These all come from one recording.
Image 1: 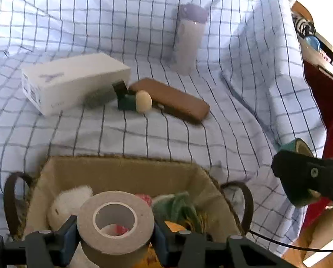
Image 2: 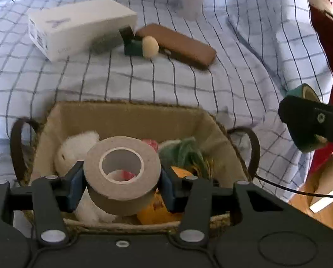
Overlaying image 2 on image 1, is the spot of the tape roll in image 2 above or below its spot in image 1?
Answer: Above.
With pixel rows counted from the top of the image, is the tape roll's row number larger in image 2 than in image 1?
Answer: No.
